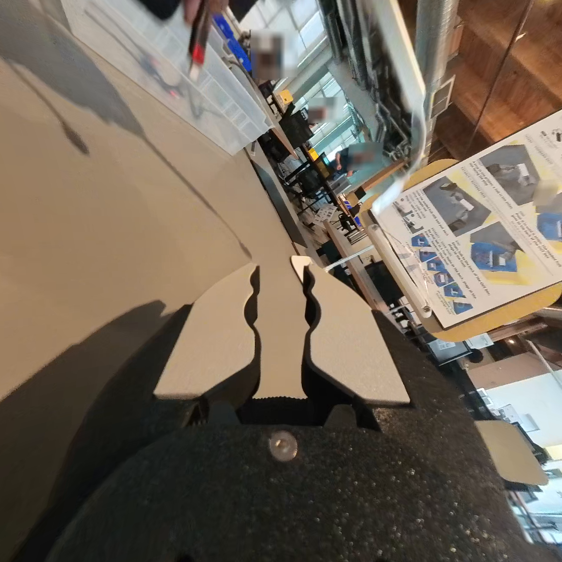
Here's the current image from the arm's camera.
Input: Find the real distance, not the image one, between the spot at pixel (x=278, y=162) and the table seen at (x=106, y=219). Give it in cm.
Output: I get 384.8 cm.
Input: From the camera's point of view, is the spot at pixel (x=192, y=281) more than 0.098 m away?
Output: Yes.
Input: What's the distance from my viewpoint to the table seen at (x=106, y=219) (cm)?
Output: It's 17.3 cm away.
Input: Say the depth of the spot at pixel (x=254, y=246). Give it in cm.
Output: Roughly 35.6 cm from the viewpoint.
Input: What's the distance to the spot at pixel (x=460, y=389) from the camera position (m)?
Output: 2.016 m or so.
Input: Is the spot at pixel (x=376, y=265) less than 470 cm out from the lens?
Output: Yes.
